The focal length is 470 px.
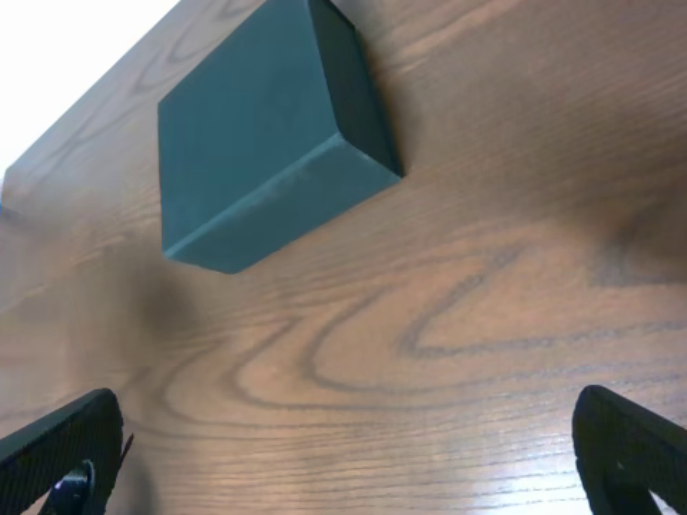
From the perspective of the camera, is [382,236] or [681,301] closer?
[681,301]

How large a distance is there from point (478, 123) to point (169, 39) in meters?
0.531

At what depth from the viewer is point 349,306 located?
1.231 feet

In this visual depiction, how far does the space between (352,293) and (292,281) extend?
0.224 ft

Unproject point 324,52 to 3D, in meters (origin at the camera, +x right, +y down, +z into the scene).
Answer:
(-0.014, -0.152, 0.342)

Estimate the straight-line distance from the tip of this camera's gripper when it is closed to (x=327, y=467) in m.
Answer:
0.289

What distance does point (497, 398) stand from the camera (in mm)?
292

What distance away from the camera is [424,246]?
347 mm

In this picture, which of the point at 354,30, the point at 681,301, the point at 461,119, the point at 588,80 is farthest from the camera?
the point at 354,30

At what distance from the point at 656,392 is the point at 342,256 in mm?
232

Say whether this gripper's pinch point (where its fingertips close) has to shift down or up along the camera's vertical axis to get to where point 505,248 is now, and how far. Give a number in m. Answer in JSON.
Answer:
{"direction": "up", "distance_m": 0.041}

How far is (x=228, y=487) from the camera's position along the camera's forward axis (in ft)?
1.347

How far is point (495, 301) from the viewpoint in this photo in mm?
306

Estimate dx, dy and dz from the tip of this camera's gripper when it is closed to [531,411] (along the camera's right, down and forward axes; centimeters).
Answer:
(11.4, 5.8, 18.3)

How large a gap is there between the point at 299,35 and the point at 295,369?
0.880 feet

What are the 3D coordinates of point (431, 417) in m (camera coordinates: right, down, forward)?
(0.060, 0.108, 0.315)

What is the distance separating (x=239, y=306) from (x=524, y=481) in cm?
28.7

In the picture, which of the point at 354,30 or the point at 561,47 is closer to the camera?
the point at 561,47

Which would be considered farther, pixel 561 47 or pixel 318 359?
pixel 318 359

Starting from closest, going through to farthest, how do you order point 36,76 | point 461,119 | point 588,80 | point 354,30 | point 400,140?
point 588,80, point 461,119, point 400,140, point 354,30, point 36,76

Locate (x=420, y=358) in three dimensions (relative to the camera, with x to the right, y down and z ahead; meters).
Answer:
(0.054, 0.071, 0.330)

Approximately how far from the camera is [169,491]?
45.4 cm

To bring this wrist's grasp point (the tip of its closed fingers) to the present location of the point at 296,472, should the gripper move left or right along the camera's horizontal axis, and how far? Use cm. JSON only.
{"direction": "left", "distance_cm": 3.6}

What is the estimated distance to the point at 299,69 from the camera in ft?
1.119

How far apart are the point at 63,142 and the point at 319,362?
72.5cm

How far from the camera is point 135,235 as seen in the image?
1.976 feet

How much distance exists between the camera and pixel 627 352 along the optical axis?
256mm
